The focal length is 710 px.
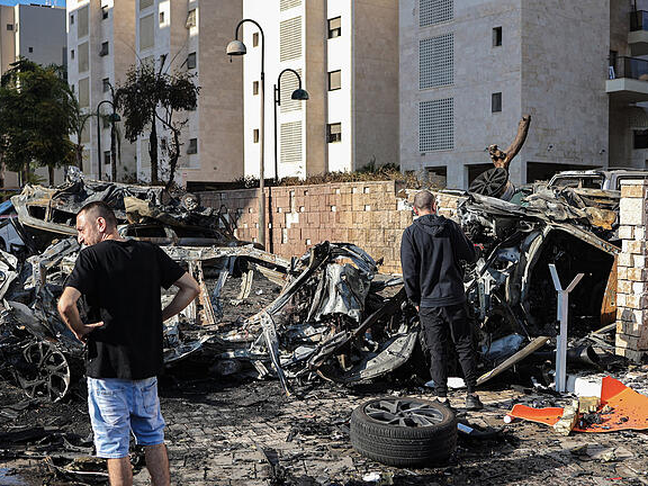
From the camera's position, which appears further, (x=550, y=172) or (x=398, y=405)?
(x=550, y=172)

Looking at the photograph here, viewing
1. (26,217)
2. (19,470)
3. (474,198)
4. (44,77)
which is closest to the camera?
(19,470)

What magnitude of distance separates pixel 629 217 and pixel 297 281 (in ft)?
11.9

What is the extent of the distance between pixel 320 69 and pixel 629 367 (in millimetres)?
35280

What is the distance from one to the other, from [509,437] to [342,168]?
3430 centimetres

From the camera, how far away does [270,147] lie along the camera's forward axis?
4296 cm

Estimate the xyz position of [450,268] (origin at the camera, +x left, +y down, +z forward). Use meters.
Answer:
(-1.13, 0.23, 6.31)

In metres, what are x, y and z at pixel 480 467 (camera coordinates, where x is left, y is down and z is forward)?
(-1.10, 1.58, 4.97)

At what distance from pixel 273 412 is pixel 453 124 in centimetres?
2911

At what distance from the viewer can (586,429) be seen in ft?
18.9

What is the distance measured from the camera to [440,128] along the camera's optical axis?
3453 centimetres

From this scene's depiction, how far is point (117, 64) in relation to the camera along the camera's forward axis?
2306 inches

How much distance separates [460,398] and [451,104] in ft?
94.4

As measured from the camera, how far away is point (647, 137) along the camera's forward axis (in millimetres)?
34902

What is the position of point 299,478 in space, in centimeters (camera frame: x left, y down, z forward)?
(16, 158, 479)

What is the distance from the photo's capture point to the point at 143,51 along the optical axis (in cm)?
5361

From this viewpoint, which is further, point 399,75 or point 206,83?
point 206,83

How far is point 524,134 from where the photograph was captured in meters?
15.9

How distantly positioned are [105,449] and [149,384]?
1.31ft

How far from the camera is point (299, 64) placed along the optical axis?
133 feet

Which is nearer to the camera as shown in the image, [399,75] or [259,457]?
[259,457]

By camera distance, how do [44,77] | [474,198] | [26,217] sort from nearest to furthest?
1. [474,198]
2. [26,217]
3. [44,77]

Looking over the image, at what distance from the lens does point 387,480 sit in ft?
15.5
